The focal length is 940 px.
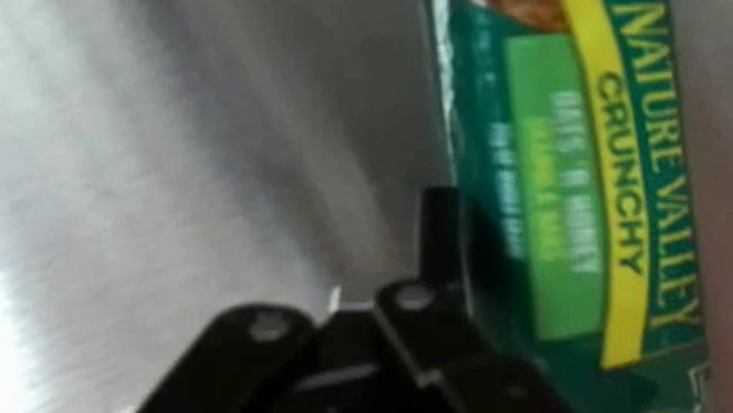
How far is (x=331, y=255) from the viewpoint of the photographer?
0.606 feet

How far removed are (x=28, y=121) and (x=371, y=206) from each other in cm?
6.5

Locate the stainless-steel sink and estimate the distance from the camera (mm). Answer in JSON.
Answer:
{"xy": [167, 202], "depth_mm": 181}

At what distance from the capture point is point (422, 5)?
177 millimetres

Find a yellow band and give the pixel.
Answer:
[619,184]

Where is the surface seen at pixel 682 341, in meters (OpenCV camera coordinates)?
(0.057, 0.024, 0.169)

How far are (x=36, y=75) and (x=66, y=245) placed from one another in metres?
0.032

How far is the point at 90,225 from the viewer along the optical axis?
181mm

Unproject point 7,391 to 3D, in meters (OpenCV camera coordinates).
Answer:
(-0.067, 0.034, 0.185)

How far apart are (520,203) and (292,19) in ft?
0.183

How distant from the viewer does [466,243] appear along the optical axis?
0.556ft

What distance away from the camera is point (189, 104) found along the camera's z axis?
178 millimetres

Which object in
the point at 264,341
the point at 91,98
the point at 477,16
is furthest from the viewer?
the point at 91,98

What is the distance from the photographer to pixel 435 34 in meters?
0.167

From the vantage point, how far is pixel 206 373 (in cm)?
10.9

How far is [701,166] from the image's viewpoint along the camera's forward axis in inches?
7.28

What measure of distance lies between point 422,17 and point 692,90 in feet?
0.184

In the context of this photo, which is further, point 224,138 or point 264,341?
point 224,138

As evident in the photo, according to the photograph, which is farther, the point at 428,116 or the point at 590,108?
the point at 428,116
